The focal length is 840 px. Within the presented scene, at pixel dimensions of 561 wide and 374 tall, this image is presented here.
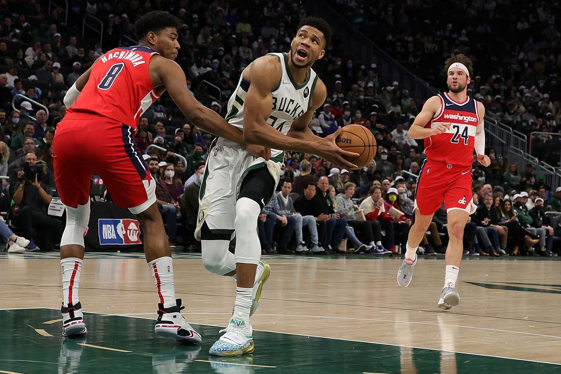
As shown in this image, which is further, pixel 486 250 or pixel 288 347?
pixel 486 250

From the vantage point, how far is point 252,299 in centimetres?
530

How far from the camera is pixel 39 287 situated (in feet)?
26.7

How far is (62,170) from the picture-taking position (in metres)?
5.34

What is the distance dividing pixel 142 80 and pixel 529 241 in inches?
681

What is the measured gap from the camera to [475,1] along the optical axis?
33654 millimetres

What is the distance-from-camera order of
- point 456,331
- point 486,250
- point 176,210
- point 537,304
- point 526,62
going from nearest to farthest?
point 456,331 < point 537,304 < point 176,210 < point 486,250 < point 526,62

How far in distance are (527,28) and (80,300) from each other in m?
29.8

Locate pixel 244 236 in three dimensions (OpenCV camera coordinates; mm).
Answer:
(-218, 298, 5085)

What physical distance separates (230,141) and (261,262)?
0.82m

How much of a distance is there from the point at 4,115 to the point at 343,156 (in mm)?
12155

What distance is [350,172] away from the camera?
63.6 ft

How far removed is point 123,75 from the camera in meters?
5.38

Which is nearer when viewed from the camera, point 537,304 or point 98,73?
point 98,73

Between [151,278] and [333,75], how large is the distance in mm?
18680

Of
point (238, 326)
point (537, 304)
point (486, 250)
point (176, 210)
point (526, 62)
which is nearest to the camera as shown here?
point (238, 326)

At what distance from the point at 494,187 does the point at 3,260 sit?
14.7 m

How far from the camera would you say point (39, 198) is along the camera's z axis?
44.9 ft

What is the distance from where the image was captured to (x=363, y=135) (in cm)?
537

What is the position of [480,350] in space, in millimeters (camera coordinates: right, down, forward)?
(1225, 1006, 5203)

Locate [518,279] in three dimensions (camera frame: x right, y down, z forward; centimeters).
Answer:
(335, 130, 1194)

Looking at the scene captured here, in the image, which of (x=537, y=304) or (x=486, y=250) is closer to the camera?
(x=537, y=304)

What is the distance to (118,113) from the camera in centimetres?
532
